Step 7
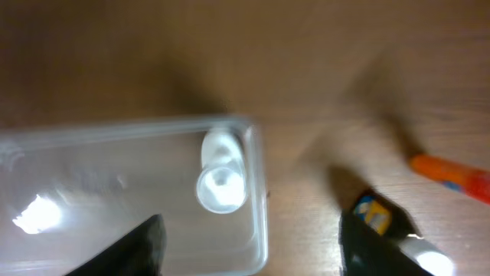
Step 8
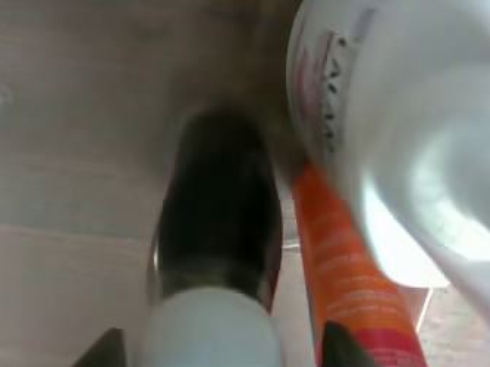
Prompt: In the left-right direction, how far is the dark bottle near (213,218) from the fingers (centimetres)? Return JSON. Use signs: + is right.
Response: {"right_cm": 0.2}

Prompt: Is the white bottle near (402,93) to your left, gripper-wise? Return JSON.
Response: {"answer": false}

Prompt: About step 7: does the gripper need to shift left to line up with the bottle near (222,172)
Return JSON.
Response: {"answer": true}

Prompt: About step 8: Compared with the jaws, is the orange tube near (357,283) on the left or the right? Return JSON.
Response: {"answer": "right"}

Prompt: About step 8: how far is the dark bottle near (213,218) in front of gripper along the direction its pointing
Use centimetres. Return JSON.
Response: {"answer_cm": 3.0}

